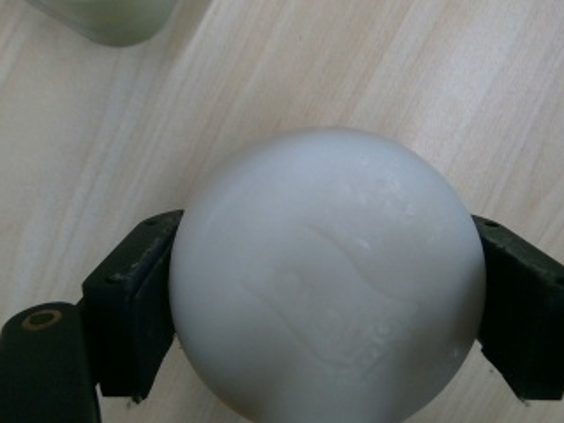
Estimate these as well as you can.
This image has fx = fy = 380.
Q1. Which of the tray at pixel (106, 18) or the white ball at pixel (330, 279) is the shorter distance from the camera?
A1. The white ball

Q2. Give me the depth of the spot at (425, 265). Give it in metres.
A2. 0.07 metres

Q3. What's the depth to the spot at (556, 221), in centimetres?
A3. 15 centimetres

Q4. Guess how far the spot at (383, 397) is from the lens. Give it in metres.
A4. 0.07 metres

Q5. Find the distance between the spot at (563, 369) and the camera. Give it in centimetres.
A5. 7 centimetres

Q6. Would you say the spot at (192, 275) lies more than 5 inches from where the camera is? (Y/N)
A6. N

